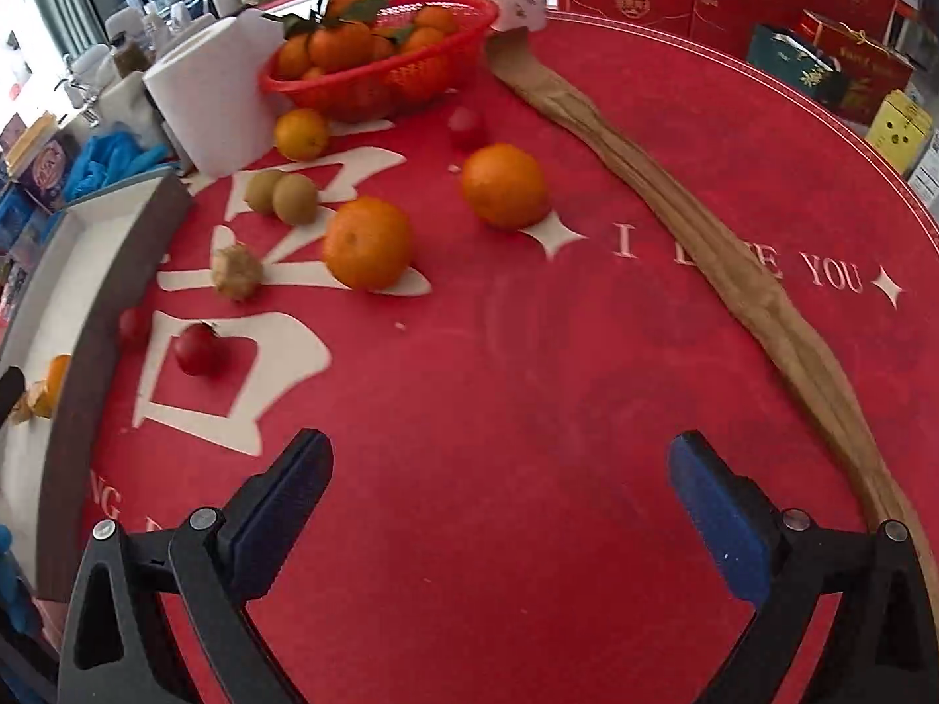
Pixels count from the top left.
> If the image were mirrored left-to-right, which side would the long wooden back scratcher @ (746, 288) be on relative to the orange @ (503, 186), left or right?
left
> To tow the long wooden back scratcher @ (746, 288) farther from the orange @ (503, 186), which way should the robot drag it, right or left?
right
